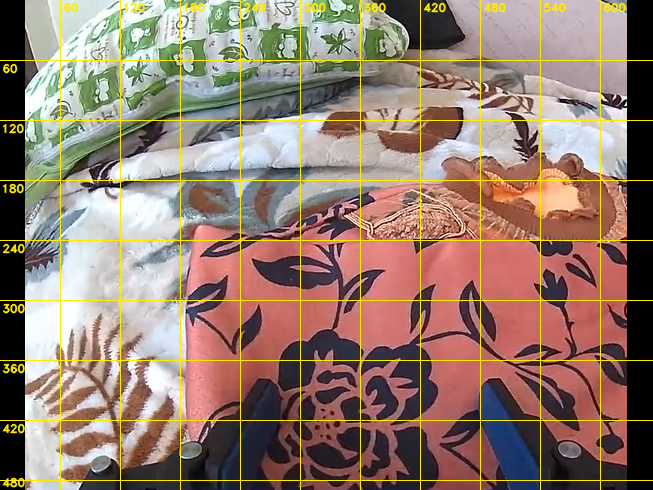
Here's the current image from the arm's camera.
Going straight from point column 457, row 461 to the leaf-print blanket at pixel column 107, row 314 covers 21.4 cm.
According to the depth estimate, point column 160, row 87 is 27.5 cm from the camera.
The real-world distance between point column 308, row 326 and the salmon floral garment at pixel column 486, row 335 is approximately 7.8 cm.
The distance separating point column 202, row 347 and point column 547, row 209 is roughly 22.1 cm.
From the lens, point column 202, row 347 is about 12.7 cm away.
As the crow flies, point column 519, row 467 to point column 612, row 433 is 7.1 cm.
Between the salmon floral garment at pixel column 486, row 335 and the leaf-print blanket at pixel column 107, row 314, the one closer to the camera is the salmon floral garment.
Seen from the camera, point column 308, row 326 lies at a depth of 13.9 cm.
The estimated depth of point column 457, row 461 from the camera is 9.3 cm.
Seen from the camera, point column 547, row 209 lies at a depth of 18.9 cm.
